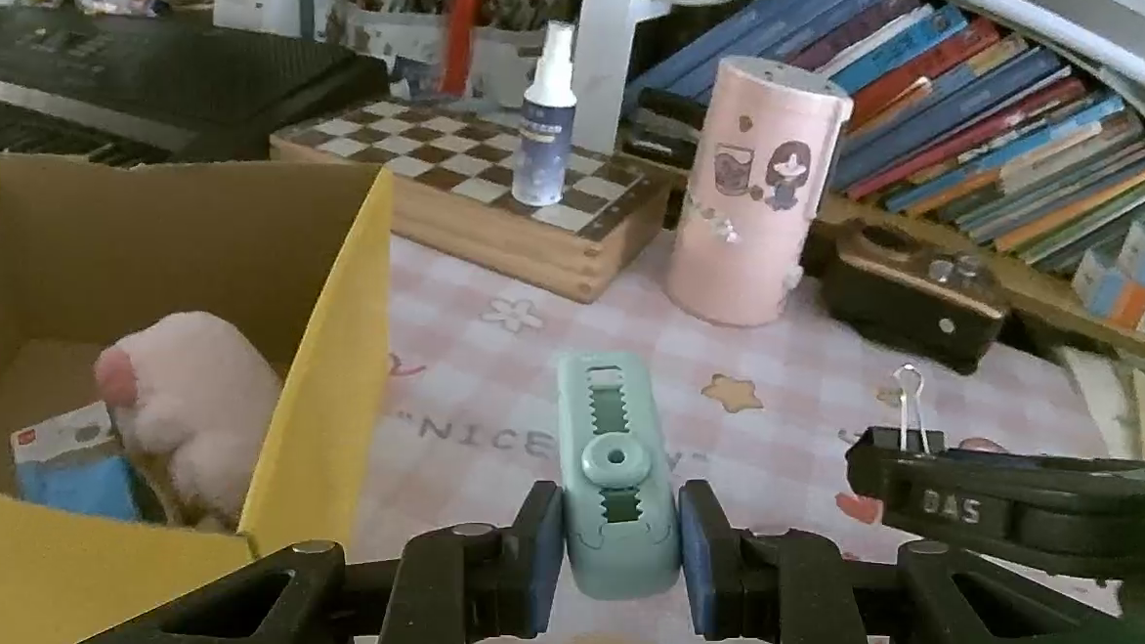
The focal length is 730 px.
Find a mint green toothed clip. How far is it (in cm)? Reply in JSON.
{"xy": [614, 479], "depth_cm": 13.2}
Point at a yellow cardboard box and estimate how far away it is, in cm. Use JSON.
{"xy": [321, 371], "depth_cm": 21.4}
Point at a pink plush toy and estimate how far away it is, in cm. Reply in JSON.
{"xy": [185, 410], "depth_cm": 23.4}
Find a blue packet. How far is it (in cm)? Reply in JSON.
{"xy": [77, 479], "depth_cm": 20.9}
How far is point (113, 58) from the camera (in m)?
0.615
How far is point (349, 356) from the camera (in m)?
0.261
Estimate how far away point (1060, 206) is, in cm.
55.4
